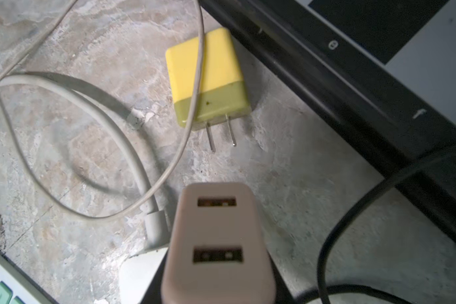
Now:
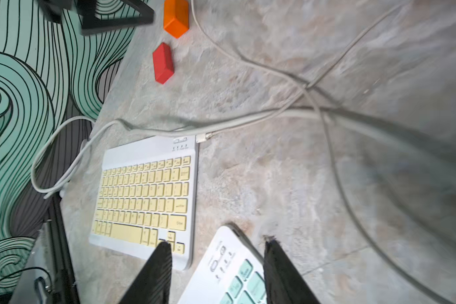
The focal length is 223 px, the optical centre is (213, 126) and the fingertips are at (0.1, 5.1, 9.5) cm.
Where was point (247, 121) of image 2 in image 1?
out of view
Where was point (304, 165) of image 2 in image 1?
[25, 132]
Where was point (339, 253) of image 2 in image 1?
[46, 208]
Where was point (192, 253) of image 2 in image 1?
out of view
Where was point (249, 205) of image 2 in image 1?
out of view
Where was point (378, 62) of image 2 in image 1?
[83, 28]
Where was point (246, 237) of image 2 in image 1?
out of view
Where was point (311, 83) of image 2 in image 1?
[35, 47]
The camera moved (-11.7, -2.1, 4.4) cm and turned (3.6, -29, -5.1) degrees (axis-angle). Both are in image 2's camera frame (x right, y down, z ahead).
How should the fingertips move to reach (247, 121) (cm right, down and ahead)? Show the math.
In image 1: out of view, so can't triangulate
Estimated depth ≈ 22.1 cm
Right of the camera = (x − centre x) × depth ÷ focal length = (247 − 213) × 22.1 ÷ 223 = 3.4 cm
Down from the camera = (y − centre y) × depth ÷ focal length = (121 − 126) × 22.1 ÷ 223 = -0.5 cm
From the fingertips = (right, down, depth) − fingertips = (3.4, -0.5, 22.1) − (0.1, 5.1, 9.5) = (3.3, -5.6, 12.6) cm
Between the fingers? no
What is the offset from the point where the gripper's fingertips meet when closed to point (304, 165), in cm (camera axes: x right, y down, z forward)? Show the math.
In image 1: (25, 132)
Lens distortion: small
With the camera's turn undone = (25, 132) rotated by (-3.6, 29, 5.1) degrees = (169, 135)
Disparity in x = 169 − 304 = -135 px
Pixels from centre = 169 − 213 = -44 px
Depth = (focal length × move right − pixels from centre × move ahead) ÷ disparity = (223 × (-11.7) − (-44) × 4.4) ÷ (-135) = (-2609.1 − (-193.6)) ÷ (-135) = -2415.5 ÷ (-135) = 17.9 cm
Right of the camera ≈ 7.3 cm
Down from the camera ≈ 2.9 cm
From the fingertips = (right, down, depth) − fingertips = (7.3, 2.9, 17.9) − (0.1, 5.1, 9.5) = (7.2, -2.2, 8.4) cm
Between the fingers? no
